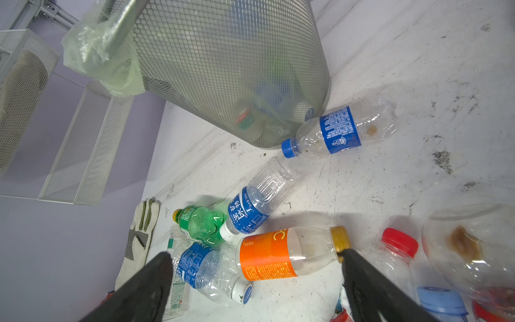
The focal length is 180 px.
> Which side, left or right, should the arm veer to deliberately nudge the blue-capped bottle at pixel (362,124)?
right
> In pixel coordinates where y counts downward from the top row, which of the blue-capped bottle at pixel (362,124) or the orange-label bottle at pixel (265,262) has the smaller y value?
the blue-capped bottle
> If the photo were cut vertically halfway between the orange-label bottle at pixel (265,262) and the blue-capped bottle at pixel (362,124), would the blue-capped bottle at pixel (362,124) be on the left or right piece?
right
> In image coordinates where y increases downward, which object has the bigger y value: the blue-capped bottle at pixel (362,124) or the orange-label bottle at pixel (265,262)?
the orange-label bottle
